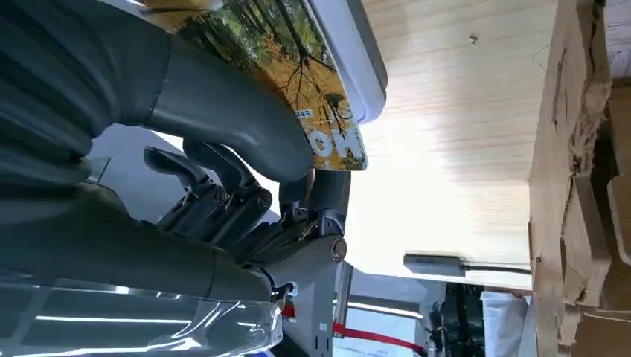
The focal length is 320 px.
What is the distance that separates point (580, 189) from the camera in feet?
0.284

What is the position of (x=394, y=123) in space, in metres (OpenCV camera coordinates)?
(0.044, -0.033, 0.184)

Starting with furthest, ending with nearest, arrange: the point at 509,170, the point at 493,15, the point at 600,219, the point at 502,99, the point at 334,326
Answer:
the point at 334,326, the point at 509,170, the point at 502,99, the point at 493,15, the point at 600,219

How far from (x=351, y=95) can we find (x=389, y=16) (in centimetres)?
3.3

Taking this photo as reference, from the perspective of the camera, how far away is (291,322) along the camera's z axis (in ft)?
4.362

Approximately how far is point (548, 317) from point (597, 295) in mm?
50

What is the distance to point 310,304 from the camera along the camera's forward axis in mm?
1299

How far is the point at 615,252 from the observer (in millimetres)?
79

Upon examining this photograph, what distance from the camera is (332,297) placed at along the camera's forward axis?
4.528ft

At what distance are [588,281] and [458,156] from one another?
0.125 metres

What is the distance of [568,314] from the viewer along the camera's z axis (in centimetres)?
9.7

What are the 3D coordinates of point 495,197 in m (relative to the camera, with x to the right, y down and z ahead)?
(0.135, 0.012, 0.241)

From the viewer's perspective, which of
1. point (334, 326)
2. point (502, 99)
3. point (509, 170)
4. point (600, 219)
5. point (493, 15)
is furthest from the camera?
point (334, 326)

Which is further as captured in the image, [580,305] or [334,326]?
[334,326]

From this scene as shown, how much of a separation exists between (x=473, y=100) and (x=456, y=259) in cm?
29.3

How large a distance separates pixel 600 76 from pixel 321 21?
0.074 m

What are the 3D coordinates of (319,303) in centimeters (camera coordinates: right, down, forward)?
(1.5, 50.1, 131.9)

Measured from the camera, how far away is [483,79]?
0.141 metres

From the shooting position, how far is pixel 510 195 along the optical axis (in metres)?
0.233

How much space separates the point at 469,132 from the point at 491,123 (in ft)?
0.043

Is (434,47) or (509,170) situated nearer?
(434,47)

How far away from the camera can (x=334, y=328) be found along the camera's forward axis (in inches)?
66.33

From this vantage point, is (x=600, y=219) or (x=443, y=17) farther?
(x=443, y=17)
